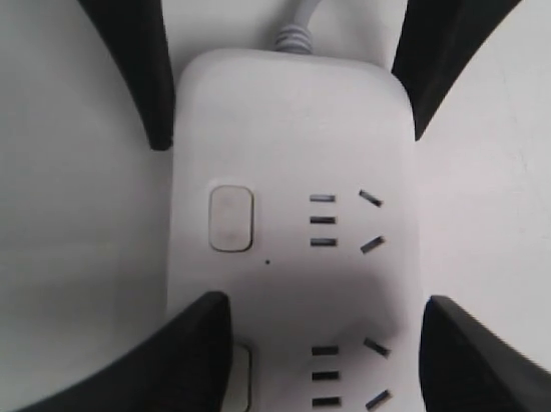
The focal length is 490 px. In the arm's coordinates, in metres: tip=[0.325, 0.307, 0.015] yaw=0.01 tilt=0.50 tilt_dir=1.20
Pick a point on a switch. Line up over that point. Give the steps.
Switch: pixel (230, 202)
Spot straight below the gripper: (317, 352)
Error right in the image ≈ -0.024 m
Error up in the image ≈ 0.038 m
Image right, in the arm's axes = (cos(yaw), sin(yaw)) = (cos(0.01), sin(0.01)) = (1.000, 0.010)
Image up, in the arm's axes = (-sin(yaw), cos(yaw)) = (-0.010, 1.000)
Move = error right × image right + error up × image up = -0.024 × (1.000, 0.010) + 0.038 × (-0.010, 1.000) = (-0.024, 0.038) m
New position = tip + move = (0.325, 0.307) + (-0.024, 0.038) = (0.301, 0.345) m
Length of the move = √((-0.024)² + 0.038²) = 0.045 m
Lined up already (within 0.02 m)? 0.045 ≥ 0.02, so no
